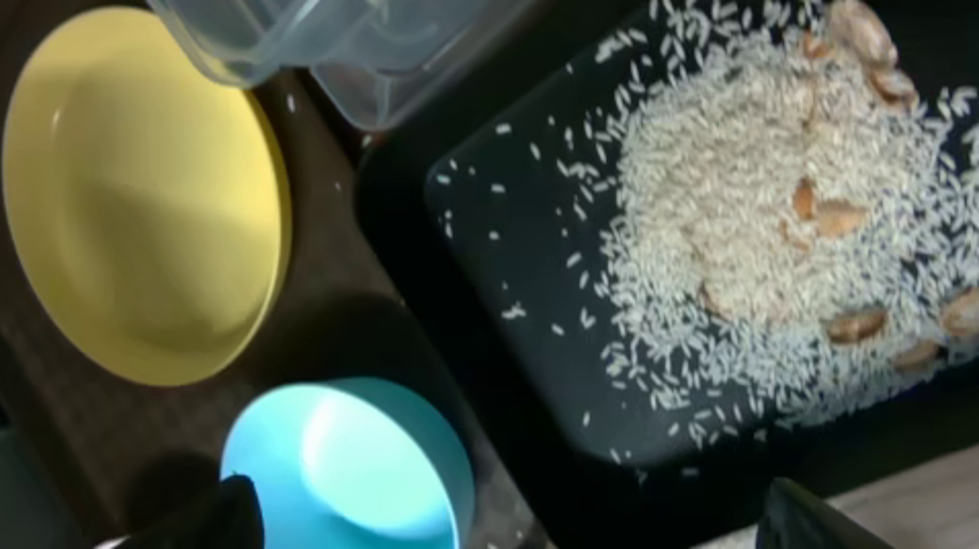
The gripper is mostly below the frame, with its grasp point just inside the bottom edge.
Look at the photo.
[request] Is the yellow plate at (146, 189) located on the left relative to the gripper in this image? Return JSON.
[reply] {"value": true}
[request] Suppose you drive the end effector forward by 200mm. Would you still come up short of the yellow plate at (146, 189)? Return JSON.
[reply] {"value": true}
